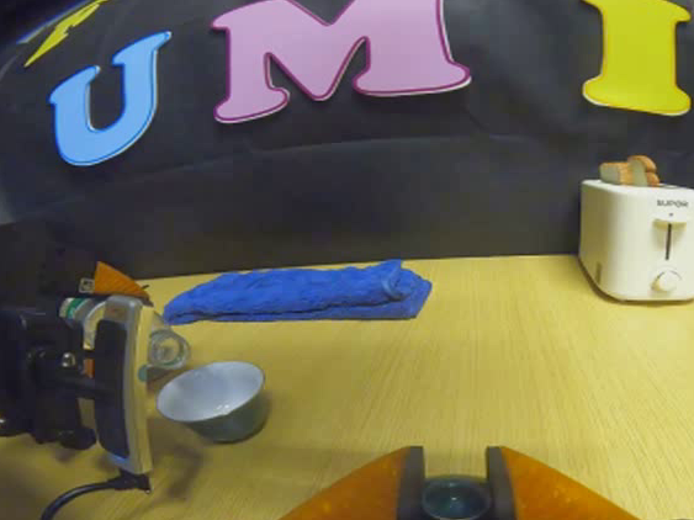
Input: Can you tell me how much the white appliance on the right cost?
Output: No, I can't tell its price
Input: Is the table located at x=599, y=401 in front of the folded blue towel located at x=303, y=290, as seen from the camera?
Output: yes
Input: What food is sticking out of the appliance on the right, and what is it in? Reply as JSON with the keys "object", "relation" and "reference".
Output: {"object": "bread", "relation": "in", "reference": "toaster"}
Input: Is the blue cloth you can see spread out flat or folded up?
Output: Folded up
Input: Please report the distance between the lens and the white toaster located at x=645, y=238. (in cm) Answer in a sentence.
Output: The scene depth at the white toaster located at x=645, y=238 is 34.0 centimeters.
